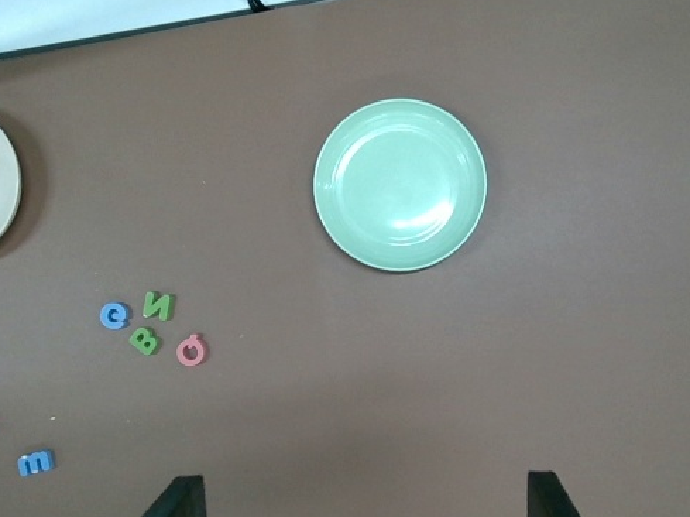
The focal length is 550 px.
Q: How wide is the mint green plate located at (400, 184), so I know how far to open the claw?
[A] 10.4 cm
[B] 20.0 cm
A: B
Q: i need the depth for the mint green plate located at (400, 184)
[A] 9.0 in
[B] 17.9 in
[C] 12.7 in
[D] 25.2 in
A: D
